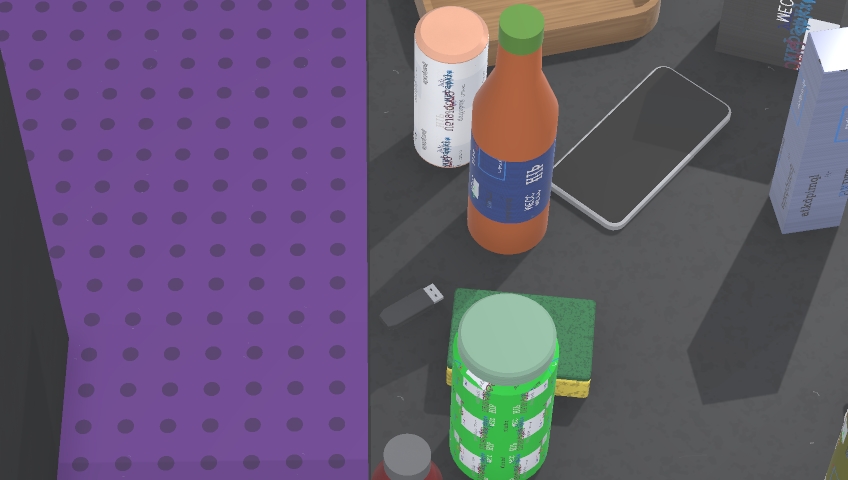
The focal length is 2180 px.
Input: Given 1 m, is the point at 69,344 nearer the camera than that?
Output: nope
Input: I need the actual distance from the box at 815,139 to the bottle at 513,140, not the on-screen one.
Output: Around 0.22 m.
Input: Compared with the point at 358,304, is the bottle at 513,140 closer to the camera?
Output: yep
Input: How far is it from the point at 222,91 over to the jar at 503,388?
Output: Looks like 1.37 m.
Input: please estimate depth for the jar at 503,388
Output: The camera is 1.39 m from the jar at 503,388.
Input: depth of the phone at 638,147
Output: Its depth is about 1.66 m.
